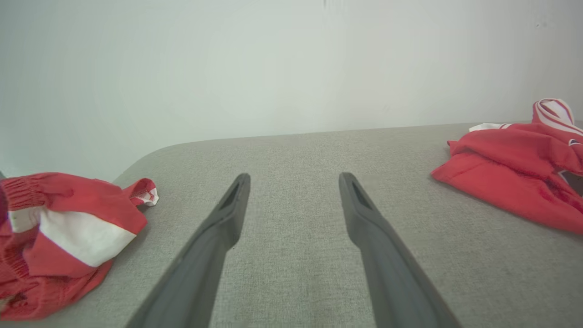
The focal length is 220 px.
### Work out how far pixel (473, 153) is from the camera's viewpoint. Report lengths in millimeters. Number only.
285

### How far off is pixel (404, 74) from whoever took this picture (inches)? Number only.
22.5

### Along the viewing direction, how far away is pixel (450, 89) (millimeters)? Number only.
592

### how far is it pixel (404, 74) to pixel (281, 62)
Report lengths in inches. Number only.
12.7

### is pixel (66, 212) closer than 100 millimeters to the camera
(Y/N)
N

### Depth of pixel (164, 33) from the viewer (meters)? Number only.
0.513

